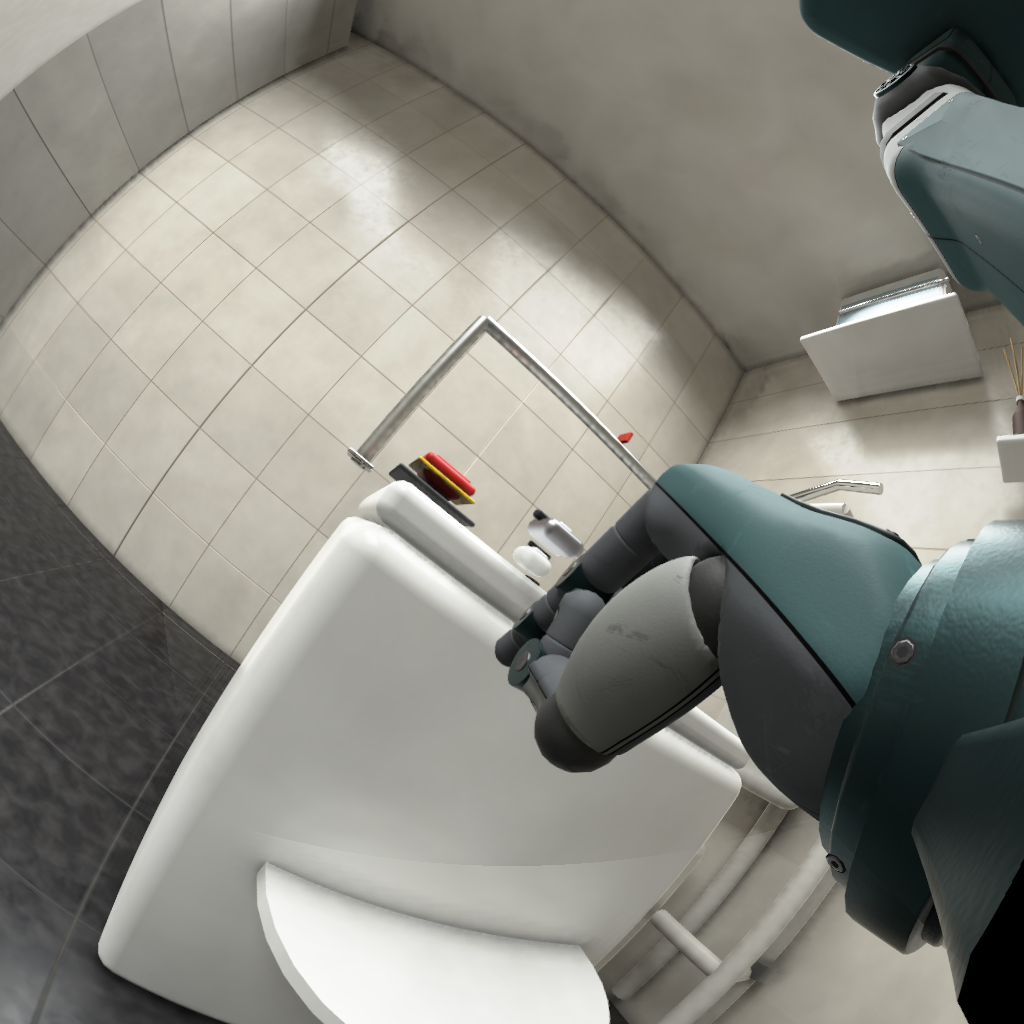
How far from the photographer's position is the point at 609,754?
8.9 centimetres

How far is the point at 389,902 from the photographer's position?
31.1 cm

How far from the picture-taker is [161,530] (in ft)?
4.245

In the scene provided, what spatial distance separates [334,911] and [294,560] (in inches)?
54.60

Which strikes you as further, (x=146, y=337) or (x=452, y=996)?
(x=146, y=337)

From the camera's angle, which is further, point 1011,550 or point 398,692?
point 398,692

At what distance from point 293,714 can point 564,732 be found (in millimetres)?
288

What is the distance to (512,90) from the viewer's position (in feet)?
5.058

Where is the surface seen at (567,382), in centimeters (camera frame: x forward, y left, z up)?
(189.5, -24.1, 56.3)

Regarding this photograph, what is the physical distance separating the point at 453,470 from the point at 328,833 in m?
0.404

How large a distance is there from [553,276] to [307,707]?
2033 millimetres

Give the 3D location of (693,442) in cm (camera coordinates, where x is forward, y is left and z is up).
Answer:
(216.9, -93.2, 35.7)

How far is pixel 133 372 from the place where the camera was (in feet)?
4.033

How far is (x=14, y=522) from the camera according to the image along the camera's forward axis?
74.5 centimetres

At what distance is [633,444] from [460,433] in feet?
2.692

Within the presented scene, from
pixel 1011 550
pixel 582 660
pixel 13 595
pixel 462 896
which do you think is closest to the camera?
pixel 1011 550

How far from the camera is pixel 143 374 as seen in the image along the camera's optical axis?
1.247m

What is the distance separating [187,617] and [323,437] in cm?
85.5

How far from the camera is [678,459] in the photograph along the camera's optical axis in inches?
83.76

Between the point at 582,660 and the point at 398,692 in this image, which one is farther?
the point at 398,692

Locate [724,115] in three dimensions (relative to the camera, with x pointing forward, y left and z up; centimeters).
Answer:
(115.7, -84.7, 158.1)

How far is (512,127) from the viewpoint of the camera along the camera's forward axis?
176.7 centimetres

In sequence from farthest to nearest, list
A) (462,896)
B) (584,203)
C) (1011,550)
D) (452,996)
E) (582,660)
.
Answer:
(584,203), (462,896), (452,996), (582,660), (1011,550)
